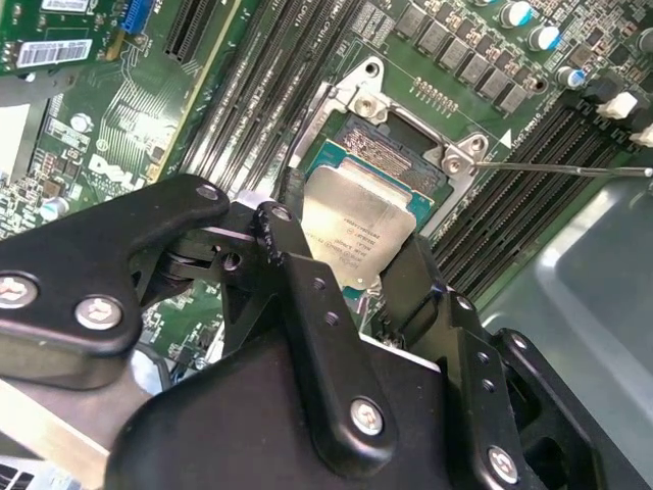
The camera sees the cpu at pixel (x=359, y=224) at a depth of 145 millimetres.
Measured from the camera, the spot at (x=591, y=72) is 163 millimetres away.
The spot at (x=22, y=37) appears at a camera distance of 103 millimetres.
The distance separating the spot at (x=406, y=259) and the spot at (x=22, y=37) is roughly 129 millimetres.
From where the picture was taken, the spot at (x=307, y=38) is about 157 millimetres away.
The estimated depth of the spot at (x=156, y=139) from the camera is 177 millimetres.
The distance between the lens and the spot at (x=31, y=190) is 188 millimetres.
